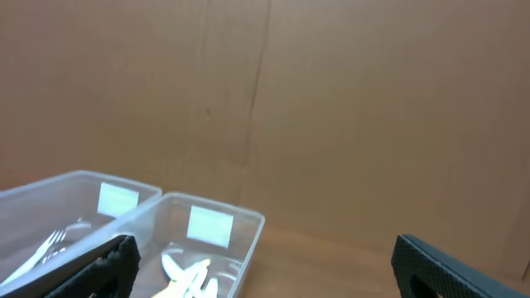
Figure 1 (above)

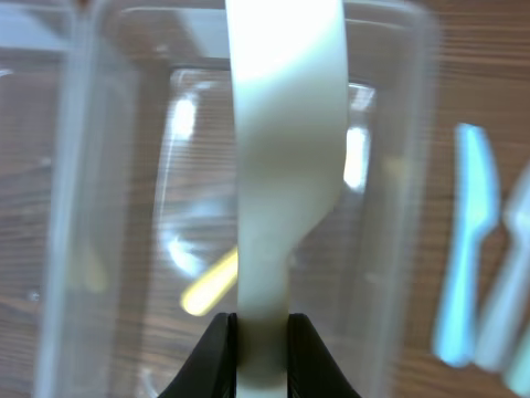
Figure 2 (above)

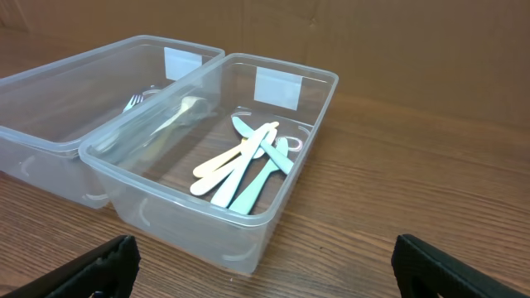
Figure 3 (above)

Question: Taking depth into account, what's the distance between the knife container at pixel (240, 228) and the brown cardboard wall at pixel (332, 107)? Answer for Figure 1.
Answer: 31.7 centimeters

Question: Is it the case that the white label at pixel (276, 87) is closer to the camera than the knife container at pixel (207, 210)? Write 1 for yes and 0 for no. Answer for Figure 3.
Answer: 0

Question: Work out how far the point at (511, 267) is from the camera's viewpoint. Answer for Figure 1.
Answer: 59.6 centimeters

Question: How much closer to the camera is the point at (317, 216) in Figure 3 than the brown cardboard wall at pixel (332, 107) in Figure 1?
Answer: 26.7 centimeters

